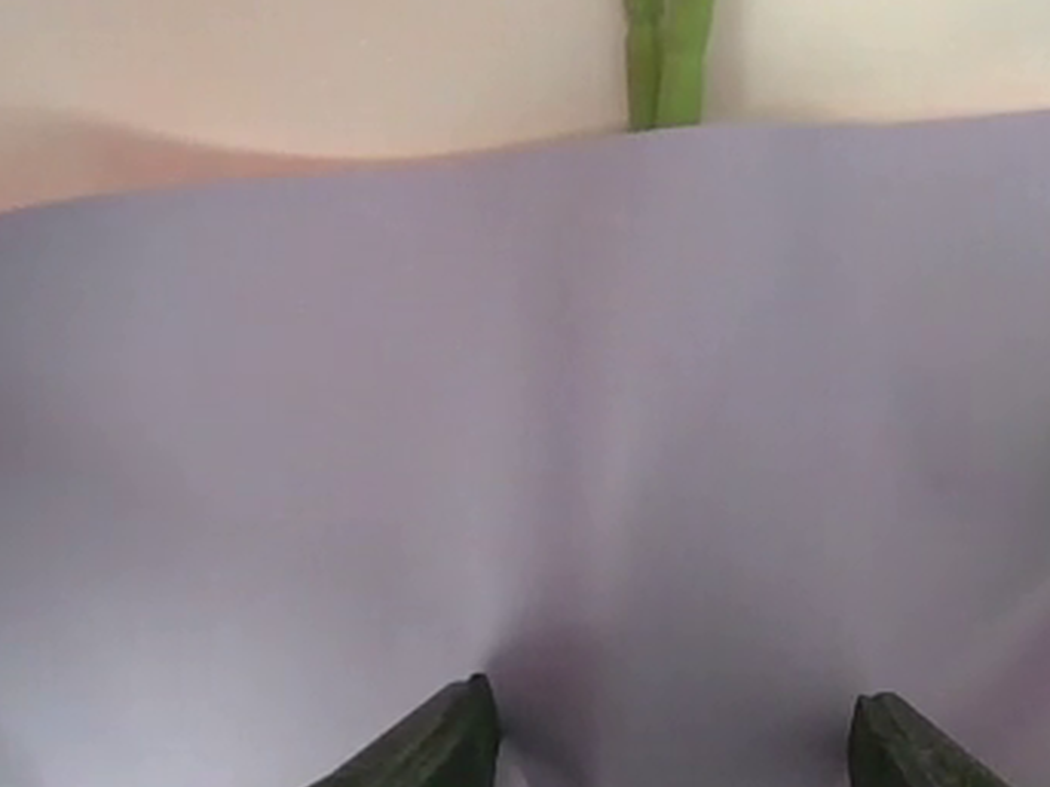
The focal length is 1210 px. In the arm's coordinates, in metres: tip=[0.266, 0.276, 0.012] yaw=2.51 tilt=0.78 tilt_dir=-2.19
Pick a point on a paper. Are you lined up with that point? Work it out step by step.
Paper: pixel (108, 506)
Where the gripper would land if lowered straight down: (668, 719)
Offset right in the image ≈ -0.069 m
Offset up in the image ≈ 0.026 m
Image right, in the arm's axes = (cos(yaw), sin(yaw)) = (cos(2.51), sin(2.51)) = (-0.807, 0.590)
Image up, in the arm's axes = (-sin(yaw), cos(yaw)) = (-0.590, -0.807)
Move = offset right × image right + offset up × image up = -0.069 × (-0.807, 0.590) + 0.026 × (-0.590, -0.807) = (0.040, -0.062) m
Target = tip + move = (0.266, 0.276) + (0.040, -0.062) = (0.306, 0.214) m
Distance to move = √(0.040² + (-0.062)²) = 0.074 m
Lined up (within 0.02 m)? 0.074 ≥ 0.02, so no
